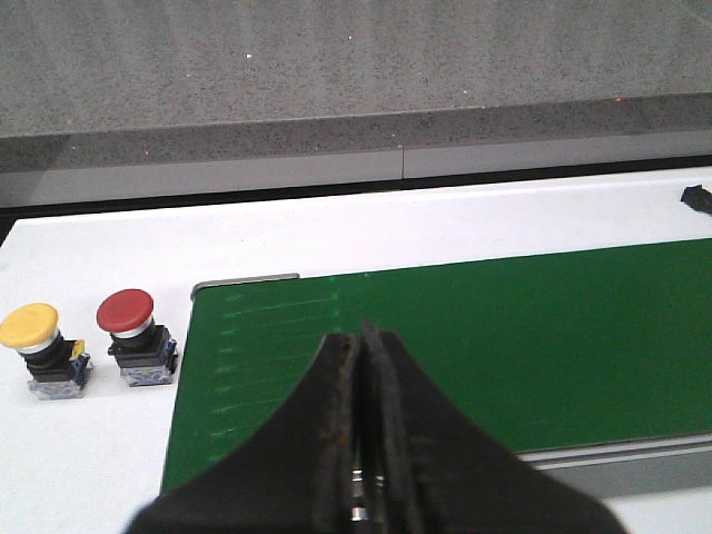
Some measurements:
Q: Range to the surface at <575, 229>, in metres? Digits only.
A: 0.534
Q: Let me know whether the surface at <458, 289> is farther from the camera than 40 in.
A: No.
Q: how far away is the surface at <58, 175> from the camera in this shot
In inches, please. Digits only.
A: 22.2
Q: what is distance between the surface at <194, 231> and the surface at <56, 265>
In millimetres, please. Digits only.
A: 131
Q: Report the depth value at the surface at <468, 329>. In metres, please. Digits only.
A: 0.364
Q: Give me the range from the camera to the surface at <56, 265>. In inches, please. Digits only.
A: 20.9
